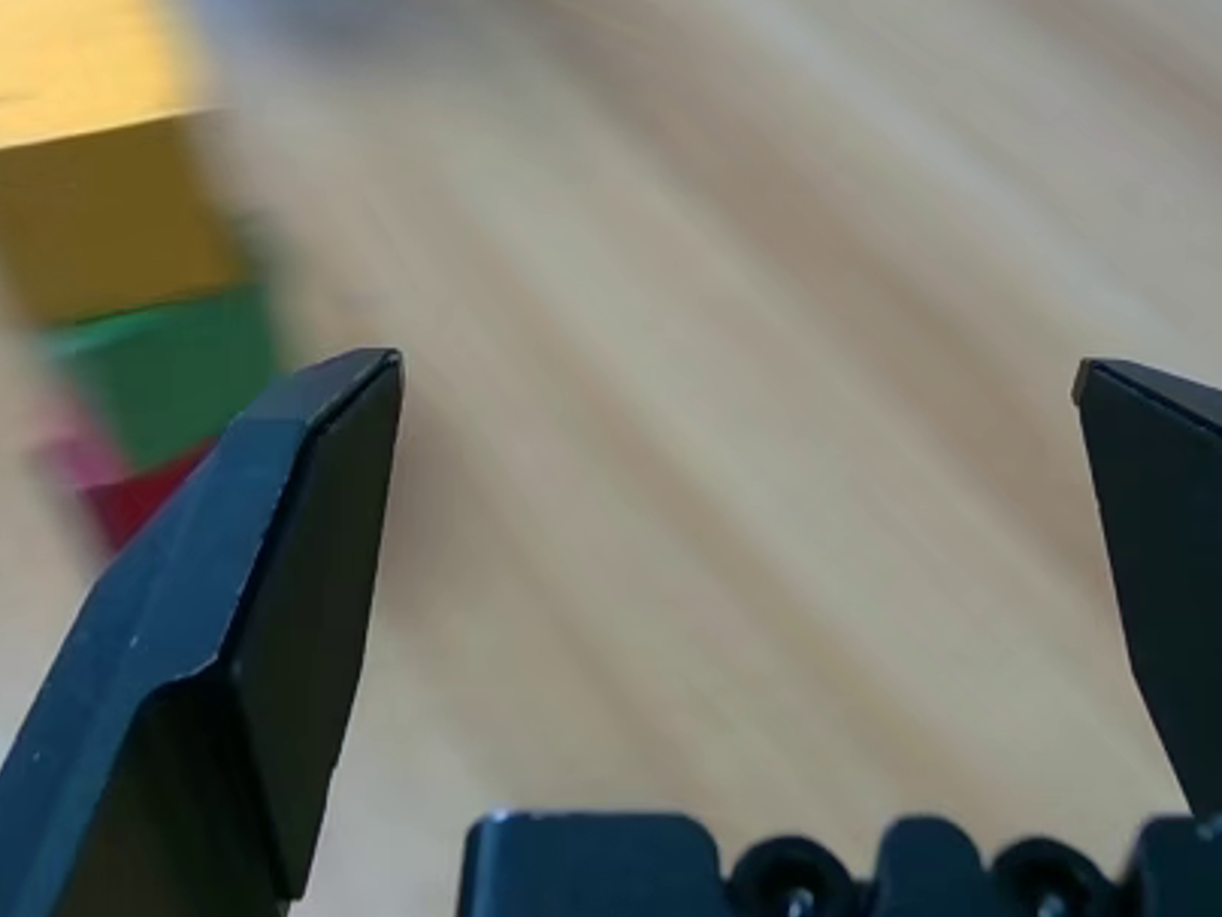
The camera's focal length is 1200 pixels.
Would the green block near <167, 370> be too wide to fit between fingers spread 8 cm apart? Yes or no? no
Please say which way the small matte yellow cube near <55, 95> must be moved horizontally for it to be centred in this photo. right
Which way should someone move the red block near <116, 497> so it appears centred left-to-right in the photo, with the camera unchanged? right
